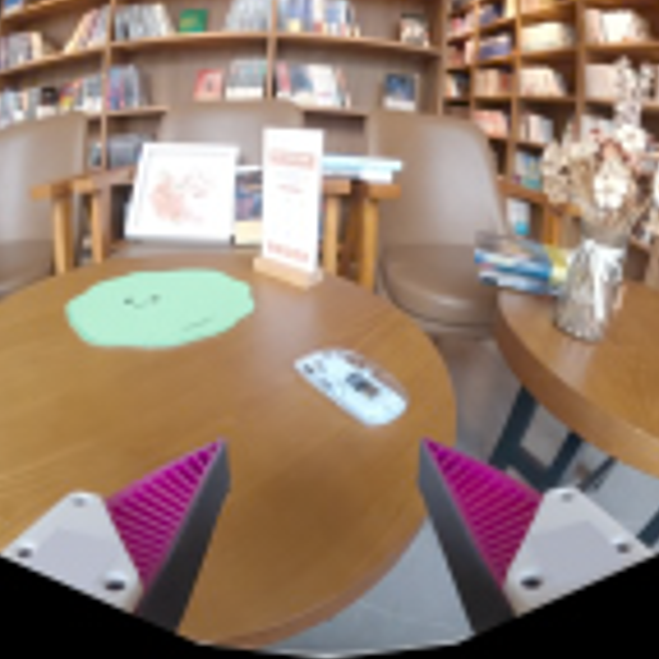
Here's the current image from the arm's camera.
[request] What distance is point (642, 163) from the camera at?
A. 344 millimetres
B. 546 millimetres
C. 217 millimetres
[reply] A
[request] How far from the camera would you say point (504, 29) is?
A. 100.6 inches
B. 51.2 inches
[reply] A
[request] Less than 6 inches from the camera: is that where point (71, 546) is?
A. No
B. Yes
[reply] B
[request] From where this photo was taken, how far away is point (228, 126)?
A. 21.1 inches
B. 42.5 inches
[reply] B
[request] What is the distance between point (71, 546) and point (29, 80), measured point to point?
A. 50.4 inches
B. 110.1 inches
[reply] B
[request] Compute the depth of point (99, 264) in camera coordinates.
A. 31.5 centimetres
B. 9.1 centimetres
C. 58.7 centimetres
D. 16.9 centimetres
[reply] C
